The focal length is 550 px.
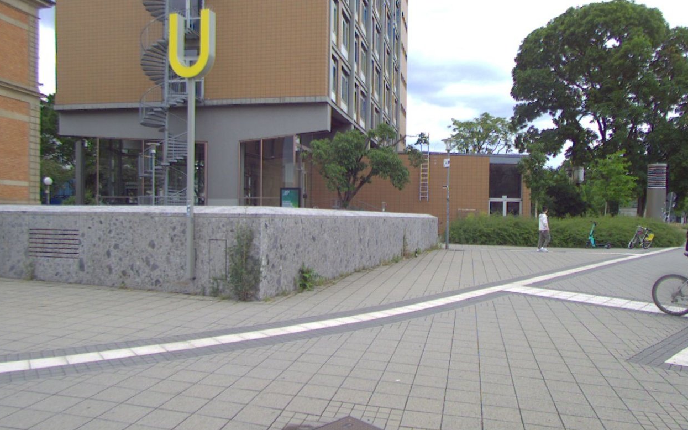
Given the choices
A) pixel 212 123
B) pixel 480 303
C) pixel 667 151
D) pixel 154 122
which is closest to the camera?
pixel 480 303

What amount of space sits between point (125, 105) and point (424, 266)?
26.4 metres

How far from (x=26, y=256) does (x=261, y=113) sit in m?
23.2

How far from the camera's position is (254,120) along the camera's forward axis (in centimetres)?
3254

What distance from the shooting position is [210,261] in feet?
29.1

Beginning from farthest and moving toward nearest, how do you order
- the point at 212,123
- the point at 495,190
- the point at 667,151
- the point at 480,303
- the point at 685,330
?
the point at 667,151, the point at 495,190, the point at 212,123, the point at 480,303, the point at 685,330

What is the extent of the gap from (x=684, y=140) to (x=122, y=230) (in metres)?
48.7

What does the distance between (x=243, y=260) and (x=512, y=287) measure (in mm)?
5333

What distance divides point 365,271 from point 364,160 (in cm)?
2278

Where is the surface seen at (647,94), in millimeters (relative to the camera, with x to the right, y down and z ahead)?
(26661, -10162, 48145)

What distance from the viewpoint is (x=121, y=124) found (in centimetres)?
3450

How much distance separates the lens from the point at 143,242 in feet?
30.6

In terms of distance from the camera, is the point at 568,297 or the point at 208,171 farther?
the point at 208,171

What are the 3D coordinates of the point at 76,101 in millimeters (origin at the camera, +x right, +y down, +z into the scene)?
(-16767, -6855, 34712)

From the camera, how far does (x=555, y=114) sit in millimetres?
57392

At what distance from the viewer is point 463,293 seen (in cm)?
962

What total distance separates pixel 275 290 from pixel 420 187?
1034 inches

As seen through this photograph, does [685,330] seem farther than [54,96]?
No

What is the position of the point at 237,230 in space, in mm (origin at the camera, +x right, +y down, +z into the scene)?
(-1669, 238, 8614)

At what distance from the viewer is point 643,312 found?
28.1 feet

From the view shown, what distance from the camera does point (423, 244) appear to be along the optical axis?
63.1ft

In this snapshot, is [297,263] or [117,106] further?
[117,106]

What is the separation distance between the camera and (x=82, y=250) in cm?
981
